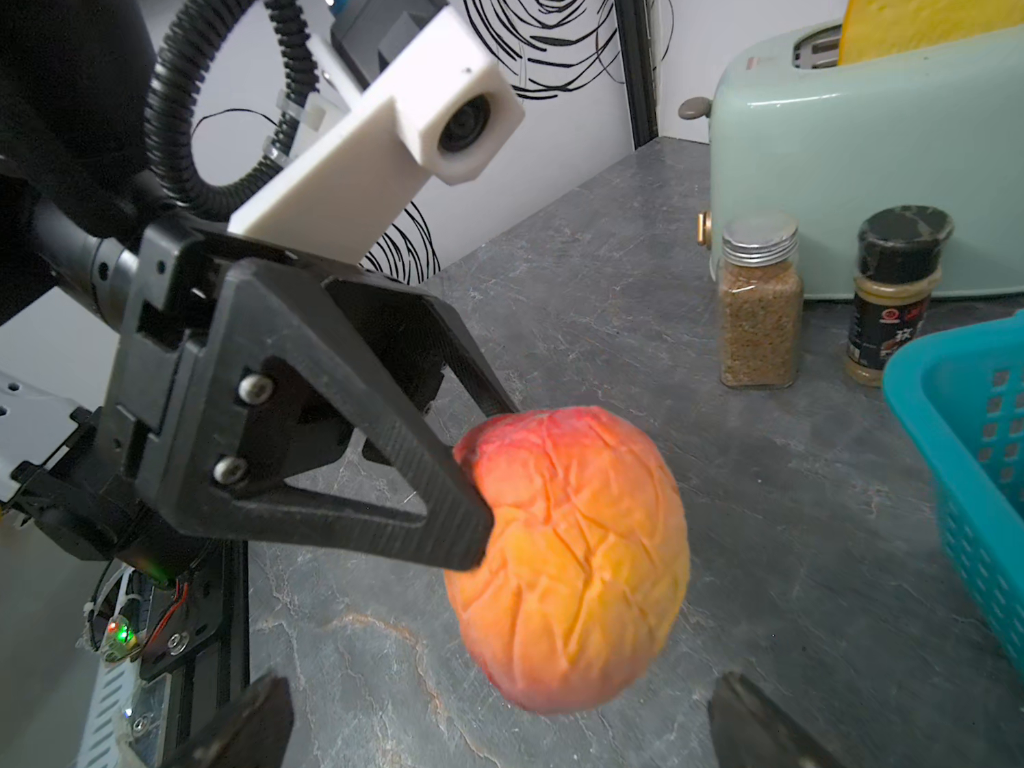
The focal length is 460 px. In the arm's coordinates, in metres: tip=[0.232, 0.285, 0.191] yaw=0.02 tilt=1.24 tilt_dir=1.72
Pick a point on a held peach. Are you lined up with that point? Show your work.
Held peach: at (571, 556)
Where the gripper would land if it went straight down: (514, 657)
Offset right in the image ~ 0.017 m
Offset up in the image ~ 0.014 m
Image right, in the arm's axes = (cos(yaw), sin(yaw)) = (cos(0.02), sin(0.02)) = (1.000, 0.020)
Image up, in the arm's axes = (-sin(yaw), cos(yaw)) = (-0.020, 1.000)
Move = offset right * image right + offset up * image up = 0.017 * (1.000, 0.020) + 0.014 * (-0.020, 1.000) = (0.017, 0.014) m
New position = tip + move = (0.232, 0.285) + (0.017, 0.014) = (0.249, 0.299) m
Distance to move = sqrt(0.017**2 + 0.014**2) = 0.022 m
Lined up (within 0.02 m)? 0.022 >= 0.02, so no
